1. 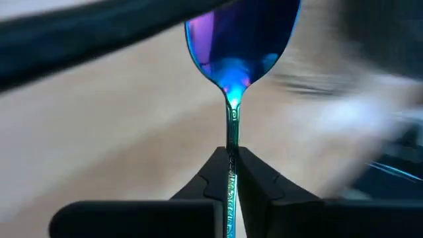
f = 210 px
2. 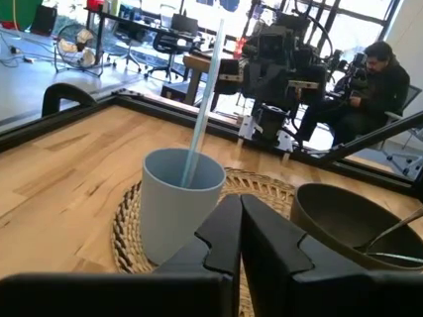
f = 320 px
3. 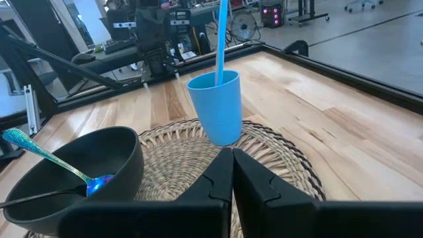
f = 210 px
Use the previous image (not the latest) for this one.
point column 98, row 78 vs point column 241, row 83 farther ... point column 98, row 78
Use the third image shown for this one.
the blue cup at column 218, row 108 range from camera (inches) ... 11.9
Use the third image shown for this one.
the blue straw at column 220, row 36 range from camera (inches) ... 8.7
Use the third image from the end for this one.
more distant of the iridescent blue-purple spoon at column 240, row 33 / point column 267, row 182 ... iridescent blue-purple spoon at column 240, row 33
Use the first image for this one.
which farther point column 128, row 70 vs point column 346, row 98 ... point column 346, row 98
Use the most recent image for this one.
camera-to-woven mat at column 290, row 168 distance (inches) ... 10.8
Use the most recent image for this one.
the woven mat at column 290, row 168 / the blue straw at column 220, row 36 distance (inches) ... 7.2
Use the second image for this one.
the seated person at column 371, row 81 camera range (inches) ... 90.1
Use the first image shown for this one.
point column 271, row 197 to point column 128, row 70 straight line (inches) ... 4.5
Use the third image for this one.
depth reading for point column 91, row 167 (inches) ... 12.6
